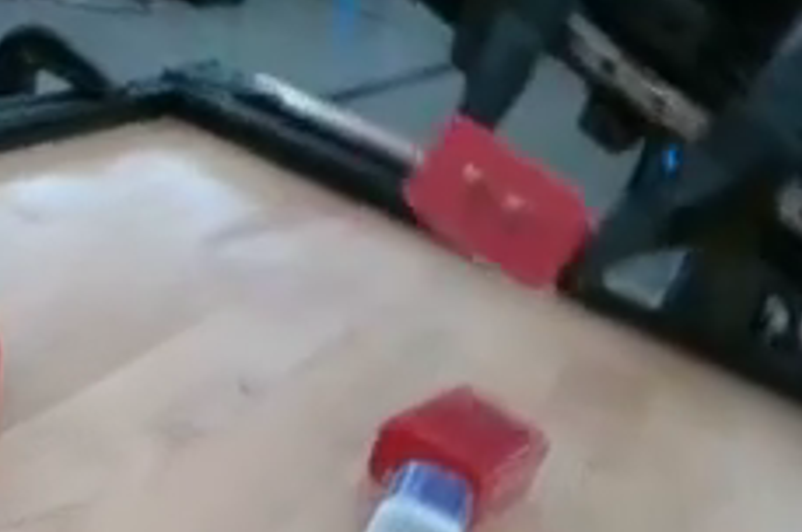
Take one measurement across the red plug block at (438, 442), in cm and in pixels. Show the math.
True span ≈ 5.8 cm
Edge pixels: (386, 421), (529, 479)
Apparent span = √((529 − 386)² + (479 − 421)²) = 154 px
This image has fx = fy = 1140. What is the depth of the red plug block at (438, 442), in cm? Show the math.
Depth = focal length × true span / apparent span = 1140 × 5.8 / 154 = 42.9 cm
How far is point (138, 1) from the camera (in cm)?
458.7
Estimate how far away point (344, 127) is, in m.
0.751
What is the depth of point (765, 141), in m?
0.328
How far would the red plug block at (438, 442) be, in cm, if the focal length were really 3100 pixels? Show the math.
Depth = focal length × true span / apparent span = 3100 × 5.8 / 154 = 116.8 cm
